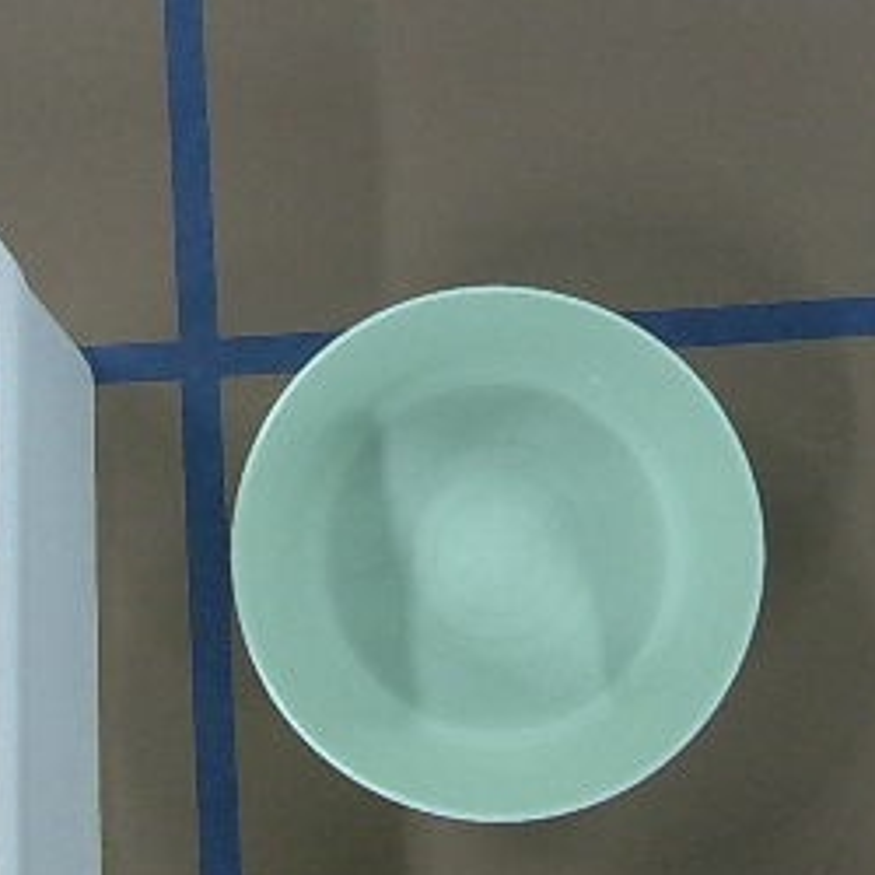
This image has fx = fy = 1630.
Width of the mint-green bowl please. (in inches) Number only. Answer: 4.7
Give the depth of the mint-green bowl relative to the camera. (in inches) Number only. Answer: 16.1
